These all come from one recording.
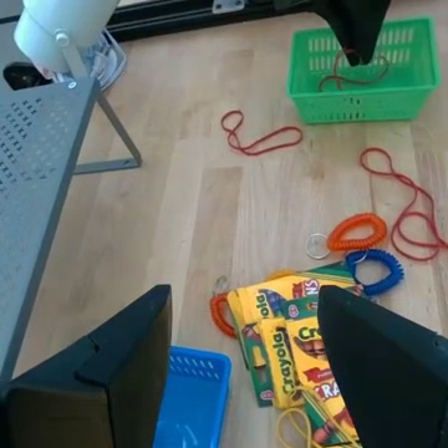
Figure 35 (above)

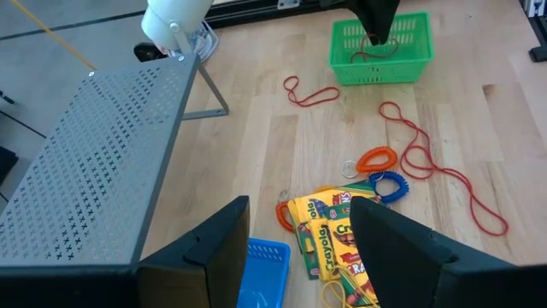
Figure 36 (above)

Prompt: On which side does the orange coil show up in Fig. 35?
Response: right

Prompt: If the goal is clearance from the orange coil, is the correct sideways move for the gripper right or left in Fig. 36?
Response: left

